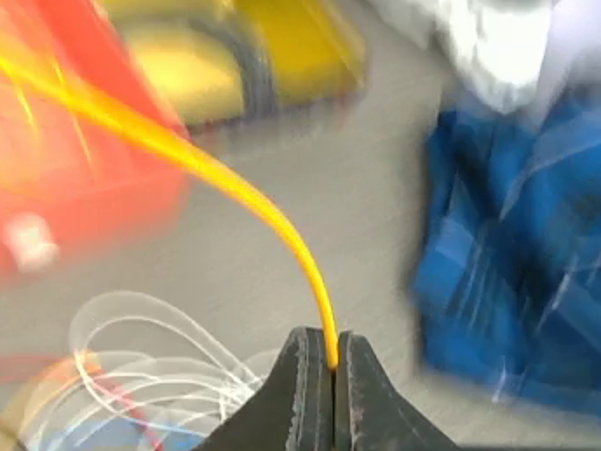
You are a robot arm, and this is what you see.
In this image, the depth of the surface at <579, 18> is roughly 25.4 inches.
The estimated depth of the surface at <577, 115> from the camera is 18.4 inches.
The distance from the camera to the surface at <11, 439> is 12.7 inches.
From the camera's viewpoint, the farther of the surface at <373, 387> and the surface at <420, 316> is the surface at <420, 316>.
Looking through the camera, the surface at <72, 6> is about 17.4 inches away.
As far as I can tell, the surface at <474, 413> is 16.8 inches from the camera.
The vector from the surface at <420, 316> to the surface at <577, 115> has a length of 7.0 inches.
